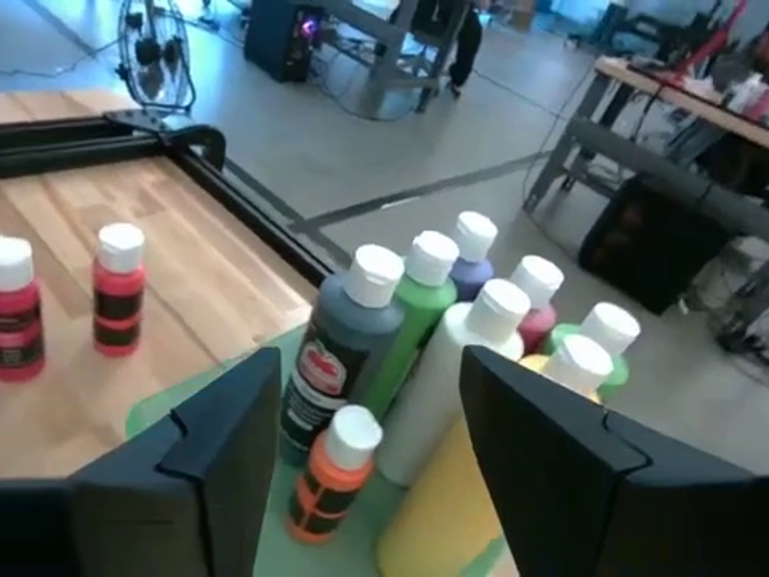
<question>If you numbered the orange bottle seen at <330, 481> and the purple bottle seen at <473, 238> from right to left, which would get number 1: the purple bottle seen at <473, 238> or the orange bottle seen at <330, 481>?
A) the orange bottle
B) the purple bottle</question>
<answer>B)</answer>
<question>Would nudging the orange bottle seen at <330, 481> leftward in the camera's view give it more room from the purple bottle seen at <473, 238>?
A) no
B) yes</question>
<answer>B)</answer>
